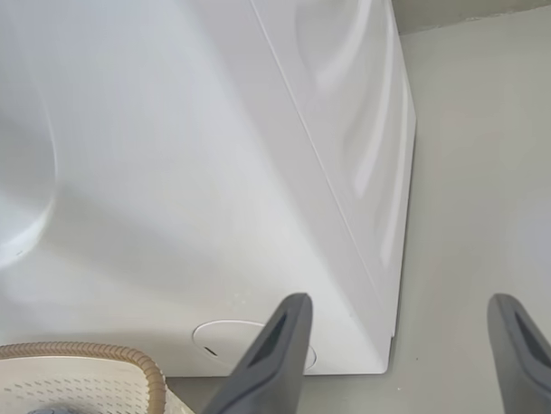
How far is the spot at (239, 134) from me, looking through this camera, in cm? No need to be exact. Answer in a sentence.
In camera coordinates, the spot at (239, 134) has a depth of 22 centimeters.
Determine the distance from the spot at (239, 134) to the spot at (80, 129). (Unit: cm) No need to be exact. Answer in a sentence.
In the real scene, the spot at (239, 134) and the spot at (80, 129) are separated by 8 centimeters, point to point.
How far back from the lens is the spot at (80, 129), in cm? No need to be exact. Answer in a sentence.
The range from the camera to the spot at (80, 129) is 25 centimeters.
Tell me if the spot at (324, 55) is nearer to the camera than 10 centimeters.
no
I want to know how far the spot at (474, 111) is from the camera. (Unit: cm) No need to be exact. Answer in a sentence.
The camera sees the spot at (474, 111) at a depth of 62 centimeters.
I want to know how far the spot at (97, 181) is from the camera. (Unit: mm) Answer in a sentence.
The spot at (97, 181) sits 273 millimeters from the camera.
